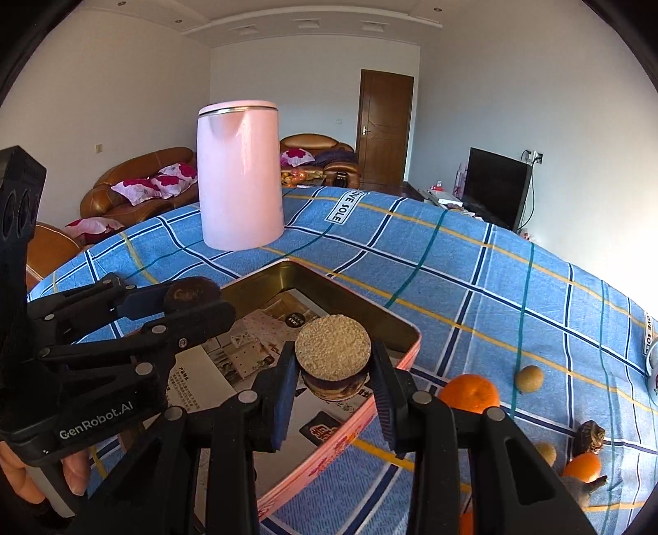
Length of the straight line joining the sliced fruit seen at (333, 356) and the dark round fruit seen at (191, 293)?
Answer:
~8.9cm
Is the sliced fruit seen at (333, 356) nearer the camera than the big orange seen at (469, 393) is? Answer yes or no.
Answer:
Yes
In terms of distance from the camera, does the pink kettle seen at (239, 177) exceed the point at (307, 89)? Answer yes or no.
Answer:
No
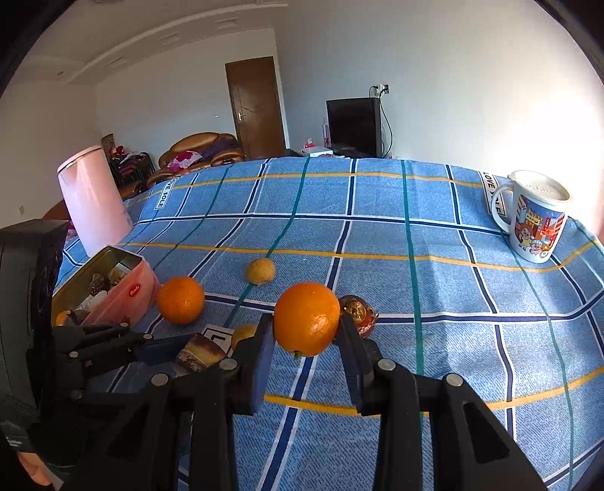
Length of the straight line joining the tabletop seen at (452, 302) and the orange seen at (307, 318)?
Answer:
~14.2cm
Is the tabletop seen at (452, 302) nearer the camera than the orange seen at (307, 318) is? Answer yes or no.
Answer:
No
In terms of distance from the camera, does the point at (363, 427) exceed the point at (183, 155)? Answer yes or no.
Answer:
No
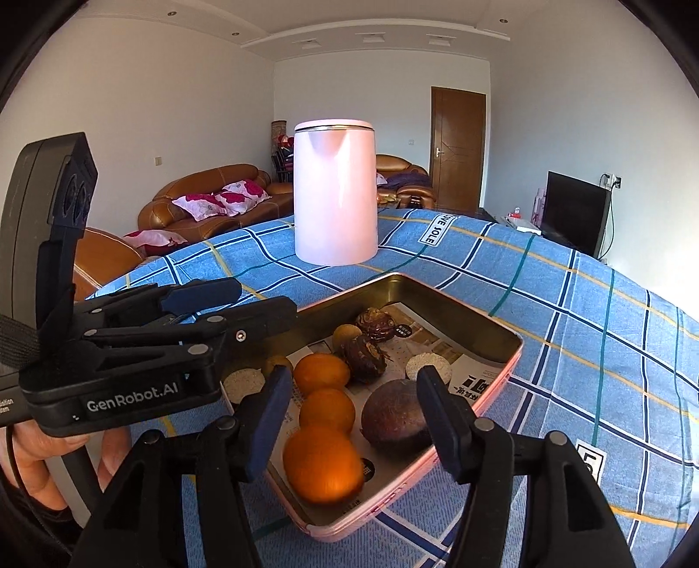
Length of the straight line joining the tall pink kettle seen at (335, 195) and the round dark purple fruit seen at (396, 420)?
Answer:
~30.4cm
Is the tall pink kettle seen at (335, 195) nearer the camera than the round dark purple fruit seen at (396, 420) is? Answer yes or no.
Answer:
No
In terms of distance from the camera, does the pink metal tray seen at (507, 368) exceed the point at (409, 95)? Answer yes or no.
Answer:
No
